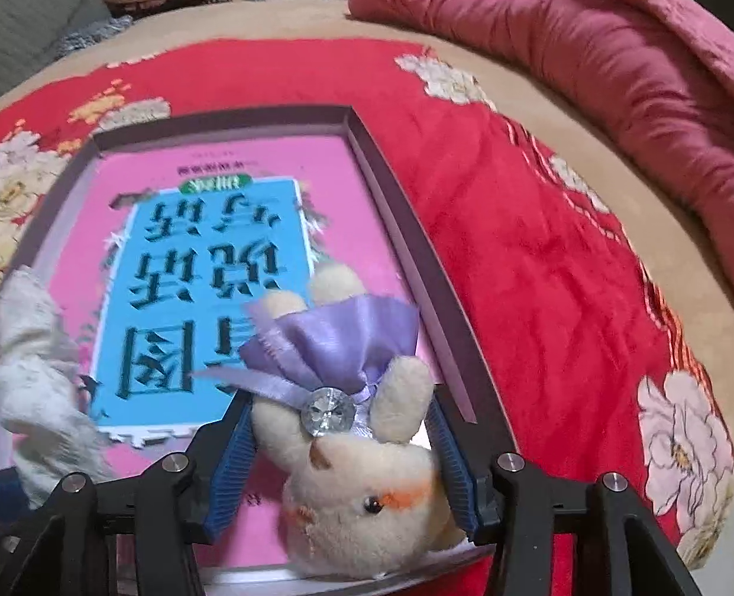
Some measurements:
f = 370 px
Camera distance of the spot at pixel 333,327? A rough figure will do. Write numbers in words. ten centimetres
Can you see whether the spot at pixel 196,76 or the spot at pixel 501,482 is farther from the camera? the spot at pixel 196,76
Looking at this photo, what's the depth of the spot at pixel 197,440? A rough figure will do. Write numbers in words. eight centimetres
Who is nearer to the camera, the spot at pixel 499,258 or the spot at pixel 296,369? the spot at pixel 296,369
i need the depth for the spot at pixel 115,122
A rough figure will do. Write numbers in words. thirty-one centimetres
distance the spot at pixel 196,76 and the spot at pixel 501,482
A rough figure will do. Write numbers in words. fifty-three centimetres
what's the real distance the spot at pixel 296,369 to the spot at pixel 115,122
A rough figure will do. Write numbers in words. forty-one centimetres
